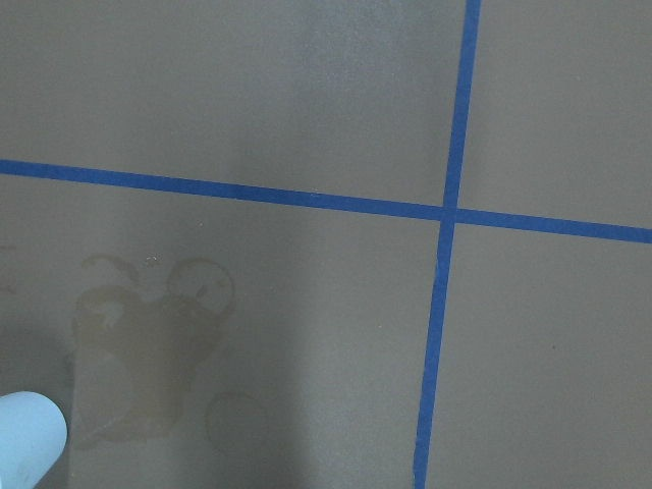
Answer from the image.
I need to know: is point (381, 71) over 64 cm from the camera? No
Guess how far point (549, 338) is from the lens. [centimeters] Digits only. 32.6
How far is point (416, 26) from me, looking through this camera? [centimeters] Digits only. 32.1
What's the range from the camera to point (131, 193)? [centimeters] Digits only. 32.5
camera to point (569, 394) distance pls
[centimeters] Digits only. 32.7
How far do you reckon point (416, 26) is from point (381, 71)? [centimeters] Digits only. 3.8
